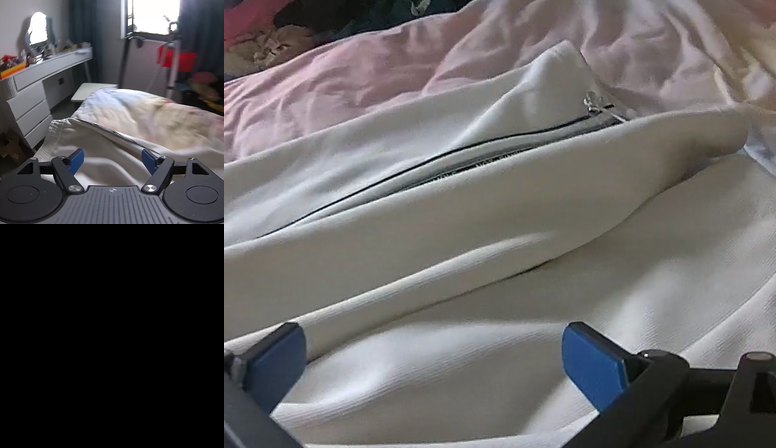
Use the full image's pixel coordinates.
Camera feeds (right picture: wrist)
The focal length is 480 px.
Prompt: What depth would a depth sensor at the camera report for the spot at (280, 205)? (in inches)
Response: It's 13.7 inches away.

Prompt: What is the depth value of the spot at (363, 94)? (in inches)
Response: Roughly 18.5 inches.

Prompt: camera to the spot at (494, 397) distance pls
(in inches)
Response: Maybe 8.0 inches.

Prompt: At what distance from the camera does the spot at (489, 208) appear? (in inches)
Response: Maybe 10.4 inches.

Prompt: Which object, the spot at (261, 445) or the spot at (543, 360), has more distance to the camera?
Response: My answer is the spot at (543, 360).

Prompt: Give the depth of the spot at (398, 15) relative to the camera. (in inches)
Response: It's 43.9 inches away.

